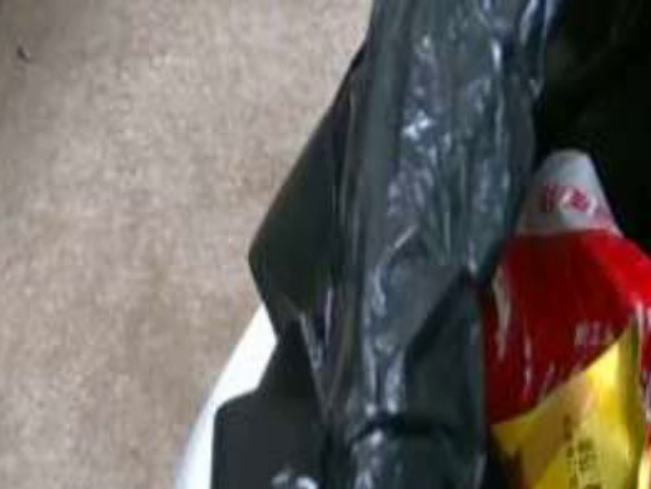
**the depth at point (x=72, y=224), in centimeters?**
Close to 49.9 centimetres.

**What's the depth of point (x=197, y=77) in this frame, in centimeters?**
57.9 centimetres, roughly.

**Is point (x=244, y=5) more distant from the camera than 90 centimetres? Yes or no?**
no

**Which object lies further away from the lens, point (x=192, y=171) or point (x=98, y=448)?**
That's point (x=192, y=171).

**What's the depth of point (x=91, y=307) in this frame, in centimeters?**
That's 47.8 centimetres.

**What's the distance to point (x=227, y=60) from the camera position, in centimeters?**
Close to 59.2 centimetres.

